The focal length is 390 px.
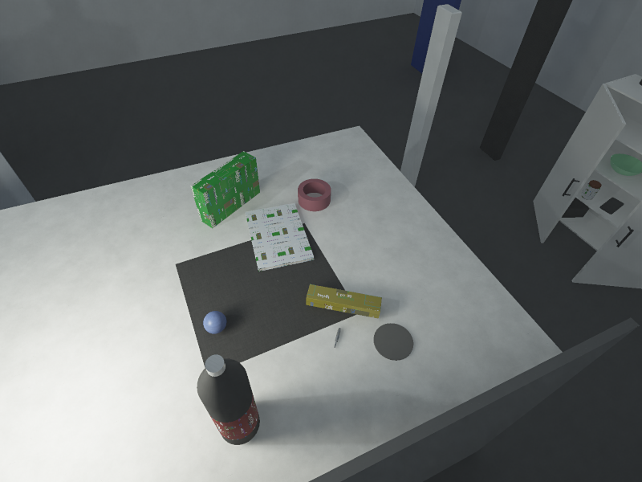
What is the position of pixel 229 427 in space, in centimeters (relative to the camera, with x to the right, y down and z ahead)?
(-17.3, 35.2, 73.8)

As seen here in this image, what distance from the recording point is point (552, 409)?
1.679 meters

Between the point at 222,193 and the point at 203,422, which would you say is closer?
the point at 203,422

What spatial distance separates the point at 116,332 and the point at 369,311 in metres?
0.650

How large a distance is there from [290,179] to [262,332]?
607 millimetres

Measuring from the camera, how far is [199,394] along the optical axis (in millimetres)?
666

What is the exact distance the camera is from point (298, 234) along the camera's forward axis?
1216mm

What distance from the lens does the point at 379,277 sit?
113.0 cm

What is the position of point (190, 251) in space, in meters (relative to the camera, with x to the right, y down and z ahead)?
(-0.393, 0.030, 1.176)

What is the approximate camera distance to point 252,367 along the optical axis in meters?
0.944

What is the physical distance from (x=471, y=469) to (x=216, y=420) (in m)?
1.250

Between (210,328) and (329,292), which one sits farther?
(329,292)

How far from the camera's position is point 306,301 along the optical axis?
104.9 cm

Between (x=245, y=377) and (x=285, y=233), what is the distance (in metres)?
0.594

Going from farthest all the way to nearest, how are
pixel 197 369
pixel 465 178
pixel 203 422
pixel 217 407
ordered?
pixel 465 178 > pixel 197 369 > pixel 203 422 > pixel 217 407

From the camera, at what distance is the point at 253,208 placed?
130.3cm

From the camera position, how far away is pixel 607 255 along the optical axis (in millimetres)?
1939

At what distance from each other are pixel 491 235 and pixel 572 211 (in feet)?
1.818

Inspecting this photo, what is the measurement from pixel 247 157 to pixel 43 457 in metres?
0.902

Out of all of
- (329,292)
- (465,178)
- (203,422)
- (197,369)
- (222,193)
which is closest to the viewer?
(203,422)

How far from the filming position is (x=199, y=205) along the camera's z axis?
119.1 centimetres

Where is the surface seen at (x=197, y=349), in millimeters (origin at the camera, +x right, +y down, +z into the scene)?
(-308, 268, 971)
